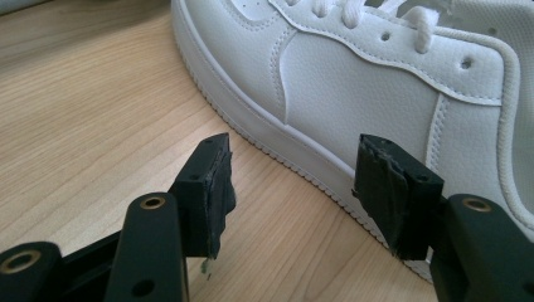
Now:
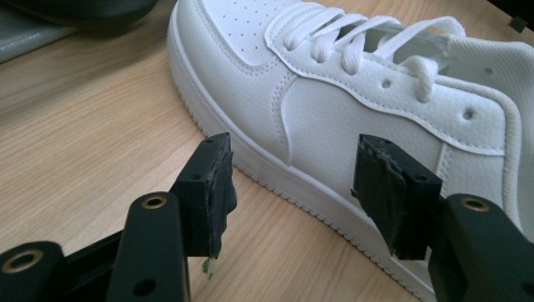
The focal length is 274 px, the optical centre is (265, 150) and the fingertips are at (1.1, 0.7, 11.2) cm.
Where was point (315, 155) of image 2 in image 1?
[311, 112]
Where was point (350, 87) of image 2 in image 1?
[349, 41]
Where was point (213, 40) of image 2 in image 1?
out of view
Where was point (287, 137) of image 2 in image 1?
[284, 94]
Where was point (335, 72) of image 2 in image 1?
[335, 26]
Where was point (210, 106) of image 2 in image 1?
[210, 63]
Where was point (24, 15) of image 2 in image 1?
out of view
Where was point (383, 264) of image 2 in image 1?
[376, 232]
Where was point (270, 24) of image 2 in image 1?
out of view
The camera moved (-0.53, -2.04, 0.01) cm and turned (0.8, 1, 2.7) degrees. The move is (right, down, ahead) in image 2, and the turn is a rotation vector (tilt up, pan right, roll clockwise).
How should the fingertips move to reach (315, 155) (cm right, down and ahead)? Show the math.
Same point in image 1: (311, 112)
Lens distortion: small
Without the rotation = (311, 112) rotated by (-0.8, -1, -2.7) degrees = (304, 114)
Shift in y = 114 - 155 = -41 px
Pixels from centre = 114 - 150 = -36 px
Depth = (focal length * move down - pixels from centre * move ahead) / shift = (274 * (-2.04) - (-36) * 0.01) / (-41) = (-558.96 - (-0.36)) / (-41) = -558.6 / (-41) = 13.6 cm
Right of the camera = (x - centre x) * depth / focal length = (315 - 265) * 13.6 / 274 = 2.5 cm
Down from the camera = (y - centre y) * depth / focal length = (155 - 150) * 13.6 / 274 = 0.2 cm
Offset = (right, down, depth) - fingertips = (2.5, 0.2, 13.6) - (1.1, 0.7, 11.2) = (1.4, -0.5, 2.4) cm
Would the fingertips close on that exact spot? no
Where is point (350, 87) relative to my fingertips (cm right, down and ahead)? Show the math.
Same point in image 1: (349, 41)
Lens distortion: small
Without the rotation = (349, 41) rotated by (-0.8, -1, -2.7) degrees = (338, 42)
Shift in y = 42 - 87 = -45 px
Pixels from centre = 42 - 150 = -108 px
Depth = (focal length * move down - pixels from centre * move ahead) / shift = (274 * (-2.04) - (-108) * 0.01) / (-45) = (-558.96 - (-1.08)) / (-45) = -557.88 / (-45) = 12.4 cm
Right of the camera = (x - centre x) * depth / focal length = (350 - 265) * 12.4 / 274 = 3.8 cm
Down from the camera = (y - centre y) * depth / focal length = (87 - 150) * 12.4 / 274 = -2.9 cm
Offset = (right, down, depth) - fingertips = (3.8, -2.9, 12.4) - (1.1, 0.7, 11.2) = (2.7, -3.6, 1.2) cm
Would the fingertips close on that exact spot? no
